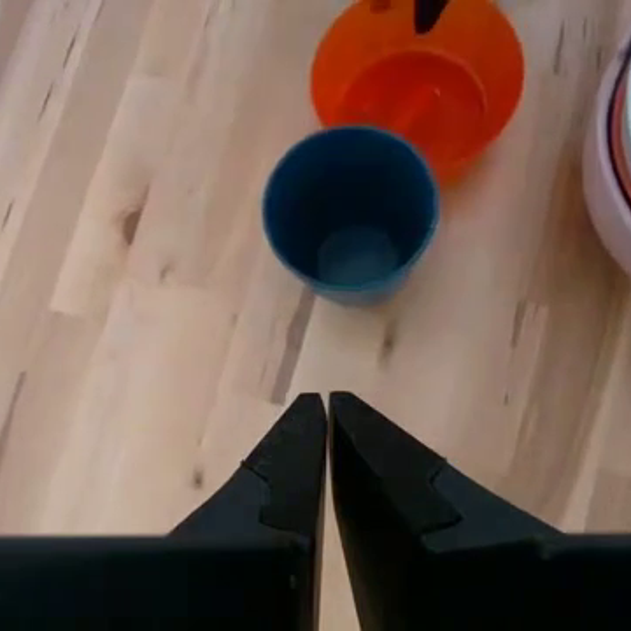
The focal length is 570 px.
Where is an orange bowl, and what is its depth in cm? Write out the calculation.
Location: (430, 86)
Opposite edges: (332, 28), (513, 113)
Size in the image = √((513 - 332)² + (113 - 28)²) = 200 px
True size ≈ 11.7 cm
Depth = focal length × true size / size in the image = 570 × 11.7 / 200 = 33.3 cm
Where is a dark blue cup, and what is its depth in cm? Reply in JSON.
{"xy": [351, 193], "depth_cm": 31.7}
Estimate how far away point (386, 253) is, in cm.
35.0
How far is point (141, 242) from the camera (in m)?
0.383
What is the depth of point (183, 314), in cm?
37.0
